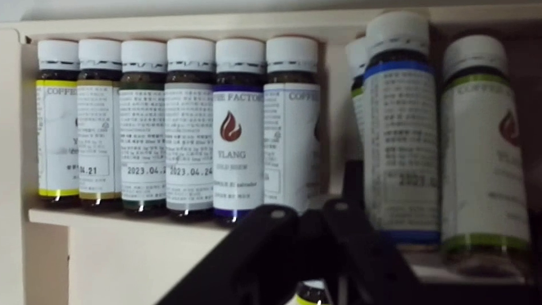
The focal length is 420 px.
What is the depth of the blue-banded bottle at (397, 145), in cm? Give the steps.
Real size ≈ 7.7 cm
Opposite edges: (394, 12), (401, 246)
Size in the image = √((401 - 394)² + (246 - 12)²) = 234 px
Depth = focal length × real size / size in the image = 420 × 7.7 / 234 = 13.8 cm
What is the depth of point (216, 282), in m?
0.092
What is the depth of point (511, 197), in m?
0.123
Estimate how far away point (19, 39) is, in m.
0.193
